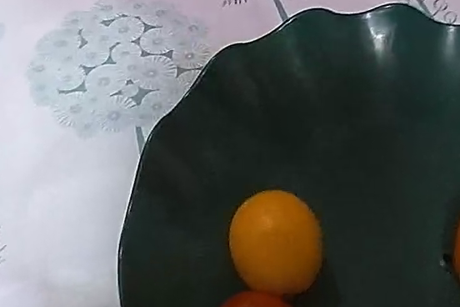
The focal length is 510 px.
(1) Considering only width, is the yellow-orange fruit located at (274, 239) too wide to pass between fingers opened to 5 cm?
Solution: No
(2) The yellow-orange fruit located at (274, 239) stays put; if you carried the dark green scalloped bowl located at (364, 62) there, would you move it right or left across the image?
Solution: left
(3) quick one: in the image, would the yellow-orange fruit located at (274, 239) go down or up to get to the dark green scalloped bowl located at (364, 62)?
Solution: up
